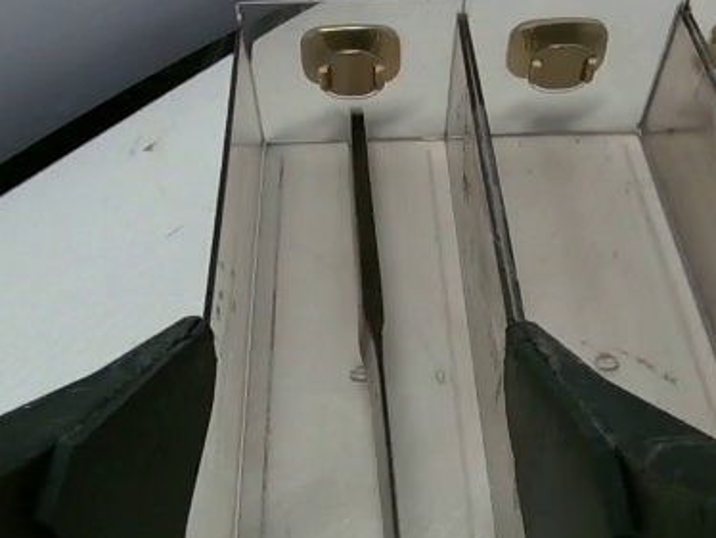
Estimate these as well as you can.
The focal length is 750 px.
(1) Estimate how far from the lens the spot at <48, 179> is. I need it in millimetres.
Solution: around 294 mm
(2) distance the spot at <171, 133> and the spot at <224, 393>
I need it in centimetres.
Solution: around 14.0 cm
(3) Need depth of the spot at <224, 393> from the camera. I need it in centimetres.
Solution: around 21.3 cm
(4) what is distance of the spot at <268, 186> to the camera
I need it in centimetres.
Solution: around 29.0 cm
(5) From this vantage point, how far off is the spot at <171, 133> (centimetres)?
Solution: around 31.1 cm
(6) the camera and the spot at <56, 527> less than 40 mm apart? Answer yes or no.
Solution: no
